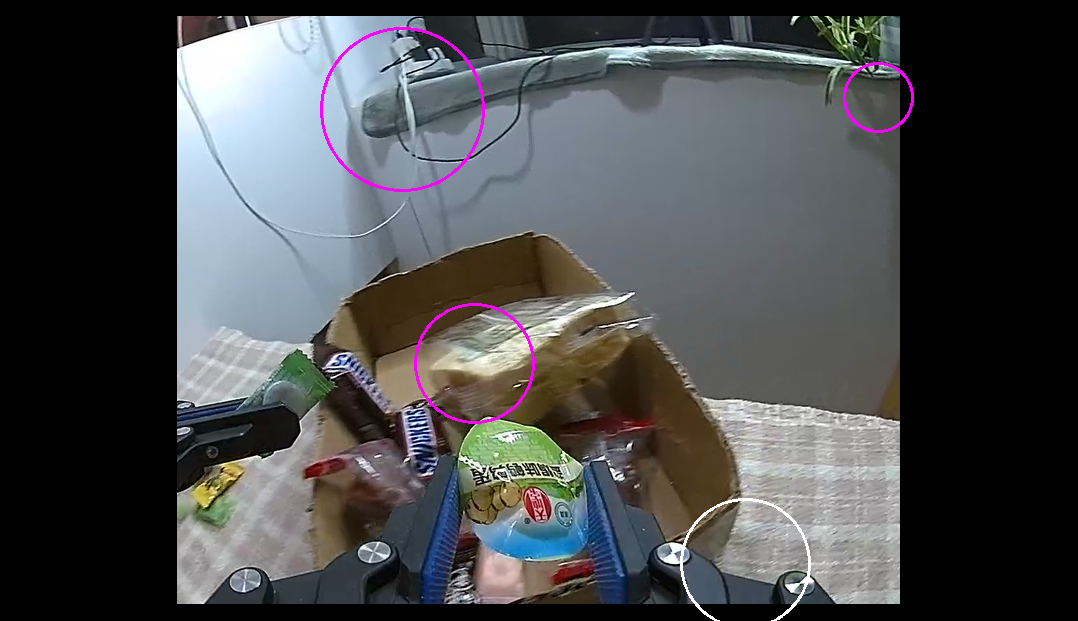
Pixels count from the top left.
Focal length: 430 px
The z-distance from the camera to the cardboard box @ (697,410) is one hundred seventy-three millimetres.
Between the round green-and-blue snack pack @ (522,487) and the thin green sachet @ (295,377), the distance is one hundred three millimetres.
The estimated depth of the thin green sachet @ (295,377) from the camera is one hundred forty-nine millimetres.
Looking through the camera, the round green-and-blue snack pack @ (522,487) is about one hundred eight millimetres away.
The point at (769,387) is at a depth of six hundred ninety-six millimetres.
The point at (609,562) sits seventy-eight millimetres from the camera.
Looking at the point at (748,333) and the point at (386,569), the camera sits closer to the point at (386,569).
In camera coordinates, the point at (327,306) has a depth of six hundred eighty-four millimetres.
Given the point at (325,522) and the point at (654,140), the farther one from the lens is the point at (654,140).
